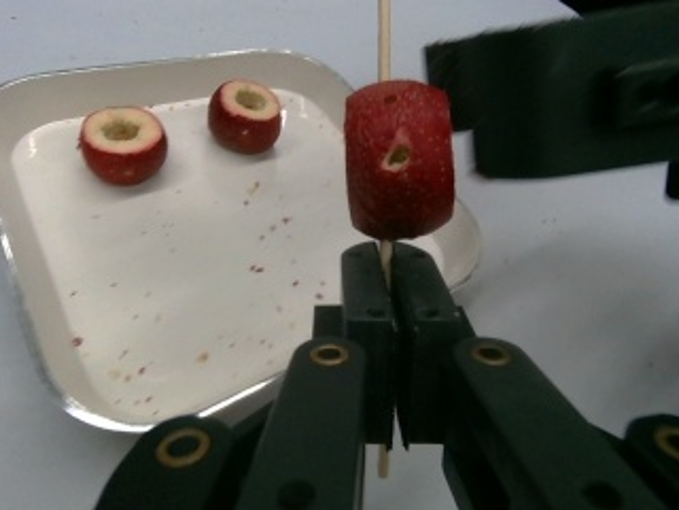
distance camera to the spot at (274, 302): 15.5 cm
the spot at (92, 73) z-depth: 18.4 cm
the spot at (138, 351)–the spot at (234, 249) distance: 4.8 cm
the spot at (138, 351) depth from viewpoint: 13.5 cm
